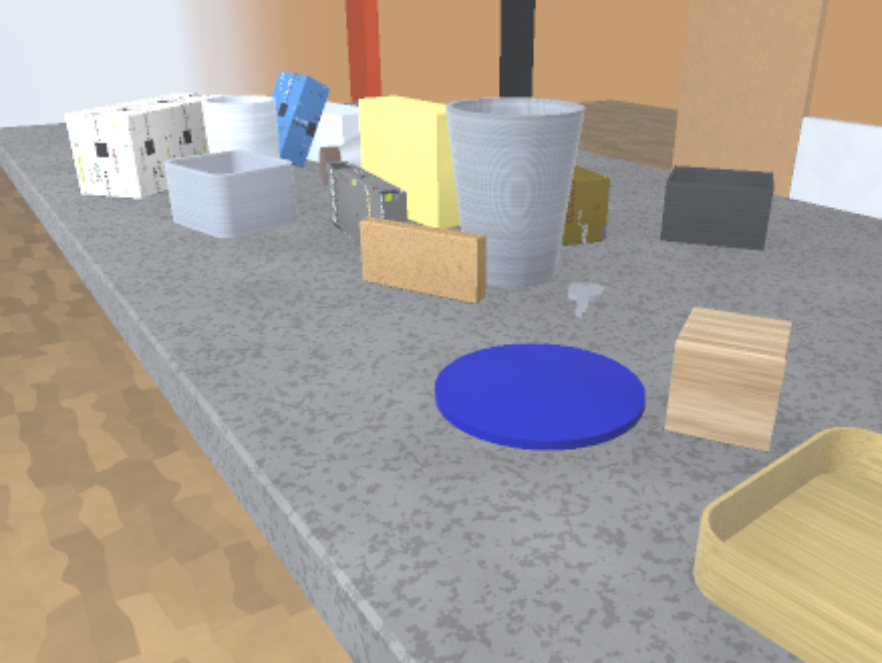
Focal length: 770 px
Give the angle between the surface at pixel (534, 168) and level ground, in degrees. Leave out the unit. 83
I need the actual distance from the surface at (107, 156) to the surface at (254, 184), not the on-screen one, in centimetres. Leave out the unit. 16.7
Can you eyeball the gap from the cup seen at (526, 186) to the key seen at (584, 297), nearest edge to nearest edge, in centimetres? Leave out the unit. 1.7
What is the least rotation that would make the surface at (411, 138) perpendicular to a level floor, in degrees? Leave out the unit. 0
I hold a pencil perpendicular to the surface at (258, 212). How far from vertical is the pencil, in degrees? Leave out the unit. 90
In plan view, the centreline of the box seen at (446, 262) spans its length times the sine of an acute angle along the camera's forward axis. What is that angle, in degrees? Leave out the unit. 31
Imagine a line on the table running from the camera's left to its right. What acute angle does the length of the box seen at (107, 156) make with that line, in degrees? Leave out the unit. 73
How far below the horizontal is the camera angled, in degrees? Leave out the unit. 23
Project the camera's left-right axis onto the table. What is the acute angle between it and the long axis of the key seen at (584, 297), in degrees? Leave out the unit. 75
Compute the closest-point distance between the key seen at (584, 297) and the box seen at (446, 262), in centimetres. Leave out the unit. 4.5
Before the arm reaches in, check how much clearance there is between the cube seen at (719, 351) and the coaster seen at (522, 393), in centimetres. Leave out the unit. 1.0
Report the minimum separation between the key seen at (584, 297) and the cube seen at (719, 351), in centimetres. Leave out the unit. 8.4
